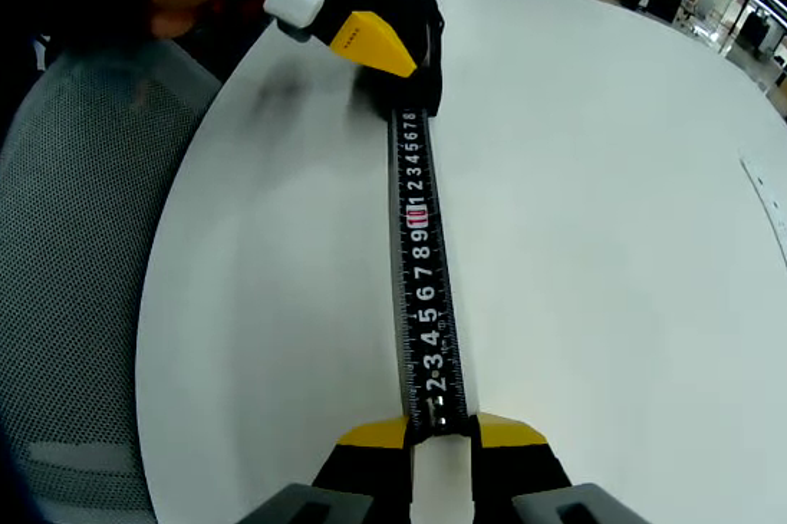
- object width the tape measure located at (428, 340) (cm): 2.3
